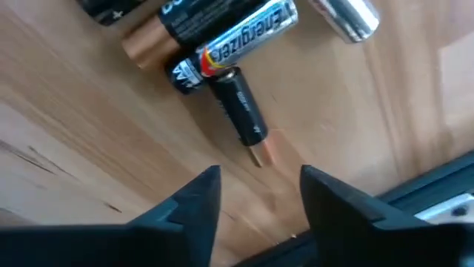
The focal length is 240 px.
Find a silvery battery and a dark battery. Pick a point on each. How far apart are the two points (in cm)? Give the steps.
Silvery battery: pixel (274, 18), depth ≈ 8.6 cm
Dark battery: pixel (227, 84), depth ≈ 9.9 cm
Gap across the image ≈ 2.7 cm
Depth gap = 9.9 - 8.6 = 1.3 cm
Total distance = sqrt(gap across the image^2 + depth gap^2) = sqrt(2.7^2 + 1.3^2) = 3.0 cm
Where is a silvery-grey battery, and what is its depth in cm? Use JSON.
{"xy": [351, 15], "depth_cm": 8.8}
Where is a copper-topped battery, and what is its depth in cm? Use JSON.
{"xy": [188, 21], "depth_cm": 8.4}
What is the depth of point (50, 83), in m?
0.096
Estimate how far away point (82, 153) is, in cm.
11.6
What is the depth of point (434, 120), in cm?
14.3
